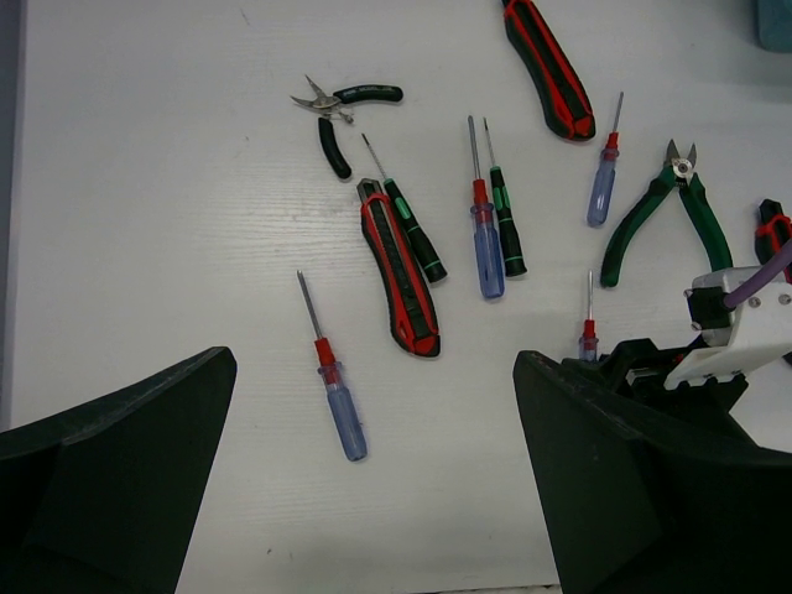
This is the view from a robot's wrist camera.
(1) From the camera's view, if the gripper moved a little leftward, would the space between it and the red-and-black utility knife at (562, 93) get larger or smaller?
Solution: larger
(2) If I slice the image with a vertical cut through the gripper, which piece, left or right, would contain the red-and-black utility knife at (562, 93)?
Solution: right
